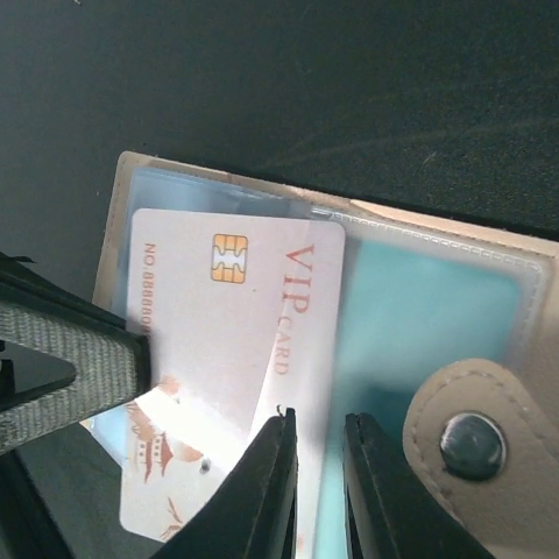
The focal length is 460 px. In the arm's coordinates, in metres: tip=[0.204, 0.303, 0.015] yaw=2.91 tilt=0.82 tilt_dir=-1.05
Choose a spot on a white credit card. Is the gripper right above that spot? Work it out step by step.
White credit card: pixel (234, 296)
Going straight down, the gripper lands at: (337, 434)
Offset right in the picture ≈ -0.027 m
Offset up in the picture ≈ 0.032 m
Picture right, in the arm's axes = (cos(yaw), sin(yaw)) = (cos(2.91), sin(2.91)) = (-0.973, 0.230)
Picture up, in the arm's axes = (-sin(yaw), cos(yaw)) = (-0.230, -0.973)
Move = offset right × picture right + offset up × picture up = -0.027 × (-0.973, 0.230) + 0.032 × (-0.230, -0.973) = (0.019, -0.037) m
New position = tip + move = (0.204, 0.303) + (0.019, -0.037) = (0.223, 0.266) m
Length of the move = √(0.019² + (-0.037)²) = 0.042 m
Lined up (within 0.02 m)? 0.042 ≥ 0.02, so no
